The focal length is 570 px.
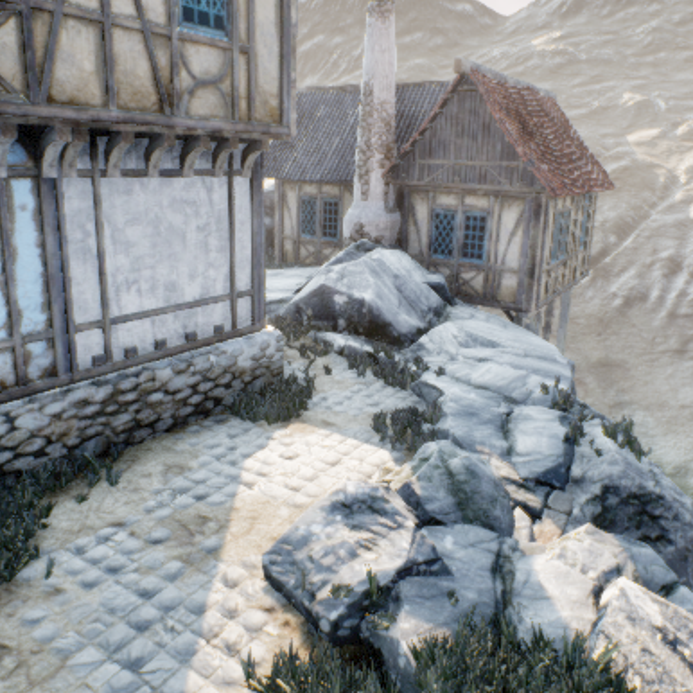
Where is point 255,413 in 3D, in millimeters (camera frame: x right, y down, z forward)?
(-1296, 928, 8491)

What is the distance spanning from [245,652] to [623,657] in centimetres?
279

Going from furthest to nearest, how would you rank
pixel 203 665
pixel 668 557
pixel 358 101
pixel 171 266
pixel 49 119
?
pixel 358 101
pixel 171 266
pixel 668 557
pixel 49 119
pixel 203 665

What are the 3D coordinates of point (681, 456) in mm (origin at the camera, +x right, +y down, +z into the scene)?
(15368, 4930, 26419)

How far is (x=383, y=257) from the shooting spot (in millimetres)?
13356

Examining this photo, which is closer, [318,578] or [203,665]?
[203,665]

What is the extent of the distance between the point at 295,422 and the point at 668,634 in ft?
16.9

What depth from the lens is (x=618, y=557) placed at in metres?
5.31

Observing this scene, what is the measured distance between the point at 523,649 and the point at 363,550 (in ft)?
4.73

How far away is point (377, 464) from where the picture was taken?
737 cm

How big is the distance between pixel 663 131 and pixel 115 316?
214 feet

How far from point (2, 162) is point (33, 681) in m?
4.63

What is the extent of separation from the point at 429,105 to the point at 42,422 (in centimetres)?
1425

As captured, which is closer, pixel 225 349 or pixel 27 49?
pixel 27 49

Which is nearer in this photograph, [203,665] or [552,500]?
[203,665]

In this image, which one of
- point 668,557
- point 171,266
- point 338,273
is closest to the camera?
point 668,557

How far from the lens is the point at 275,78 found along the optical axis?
7.54 m

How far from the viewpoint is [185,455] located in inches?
295

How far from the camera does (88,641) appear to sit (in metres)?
4.77

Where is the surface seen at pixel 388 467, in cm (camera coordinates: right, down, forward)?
(49, 135, 672)

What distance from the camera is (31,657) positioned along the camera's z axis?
4.63 metres

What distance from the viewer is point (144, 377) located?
7571 millimetres

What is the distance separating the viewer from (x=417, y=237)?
51.7 feet
